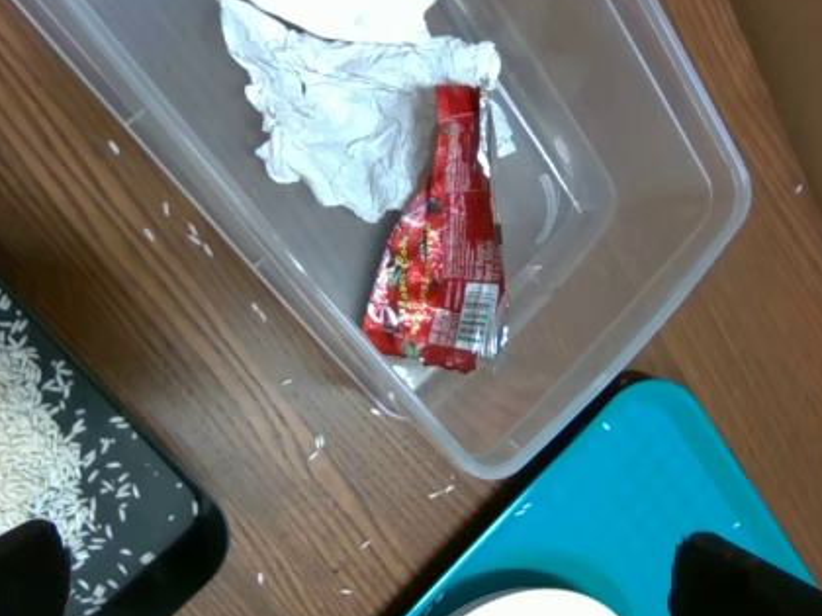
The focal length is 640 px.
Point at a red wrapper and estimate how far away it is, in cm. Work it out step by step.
Location: (437, 298)
Edge pixels: (423, 360), (485, 130)
Size in the image = sqrt((485 - 423)^2 + (360 - 130)^2) = 238 px
Real size: about 11.1 cm
Distance from the camera = focal length * real size / size in the image = 640 * 11.1 / 238 = 29.8 cm
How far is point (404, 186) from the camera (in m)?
0.312
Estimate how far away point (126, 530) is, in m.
0.294
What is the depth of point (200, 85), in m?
0.285
